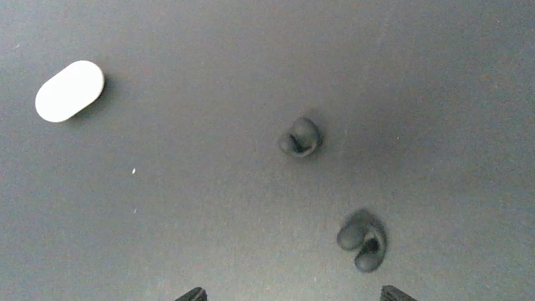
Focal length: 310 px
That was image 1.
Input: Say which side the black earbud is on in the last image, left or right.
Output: right
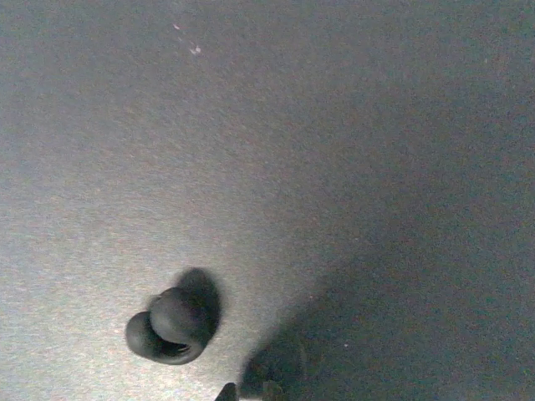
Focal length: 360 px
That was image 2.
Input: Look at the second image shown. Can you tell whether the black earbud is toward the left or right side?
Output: left
